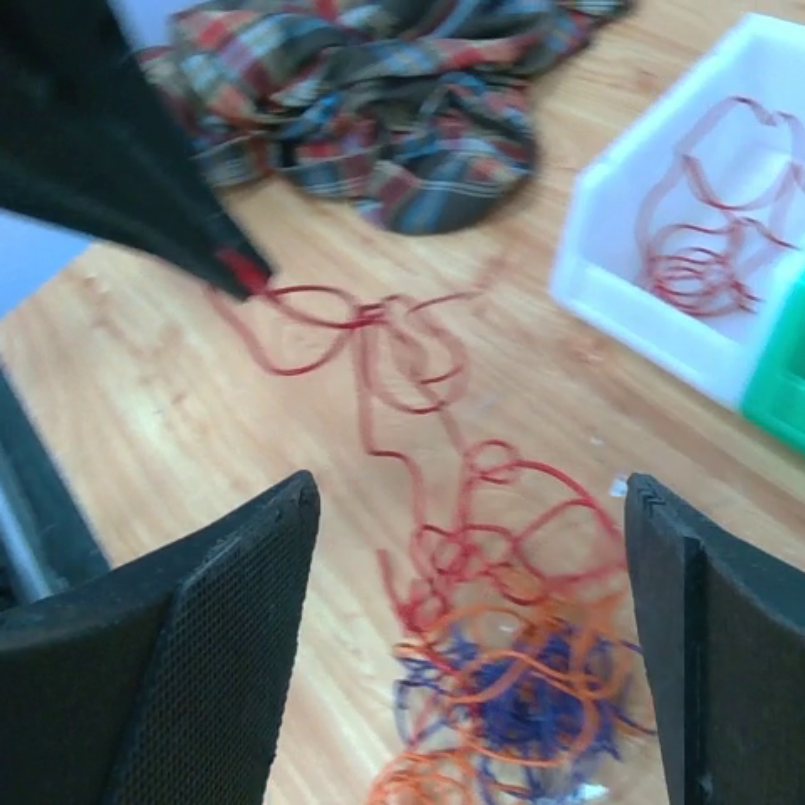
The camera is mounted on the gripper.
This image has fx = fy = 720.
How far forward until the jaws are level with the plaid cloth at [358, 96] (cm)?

About 38.1 cm.

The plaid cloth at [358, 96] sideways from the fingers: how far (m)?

Left by 0.091 m.

